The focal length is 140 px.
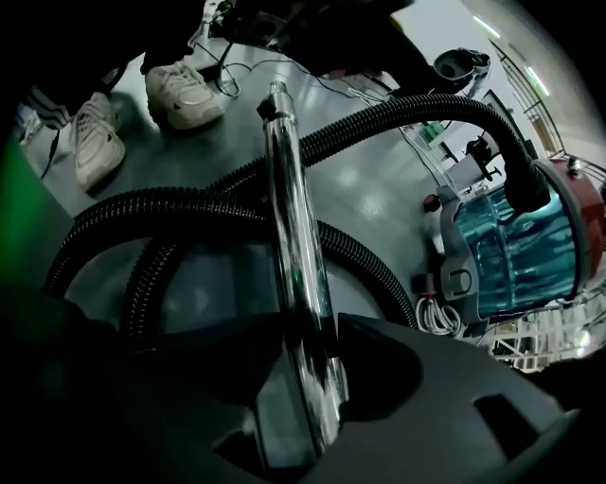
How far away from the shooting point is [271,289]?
161mm

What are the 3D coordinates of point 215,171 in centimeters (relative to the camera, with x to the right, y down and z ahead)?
(-12.8, -10.2, 16.6)

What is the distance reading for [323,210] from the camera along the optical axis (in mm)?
215

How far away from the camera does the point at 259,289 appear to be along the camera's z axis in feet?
0.512

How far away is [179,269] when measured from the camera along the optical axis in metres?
0.129

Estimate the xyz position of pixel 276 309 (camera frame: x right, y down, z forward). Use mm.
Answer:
(-36, 77, 157)

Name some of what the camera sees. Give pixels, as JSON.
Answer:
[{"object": "chrome wand", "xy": [289, 217]}, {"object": "black corrugated hose", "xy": [170, 212]}]

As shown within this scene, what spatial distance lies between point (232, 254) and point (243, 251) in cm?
1.4

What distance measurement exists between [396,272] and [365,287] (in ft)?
0.268

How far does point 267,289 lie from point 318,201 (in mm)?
147

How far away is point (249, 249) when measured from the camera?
163 millimetres

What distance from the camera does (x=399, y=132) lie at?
0.518m

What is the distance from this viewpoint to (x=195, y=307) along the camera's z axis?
126 millimetres

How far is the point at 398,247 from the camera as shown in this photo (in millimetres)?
257
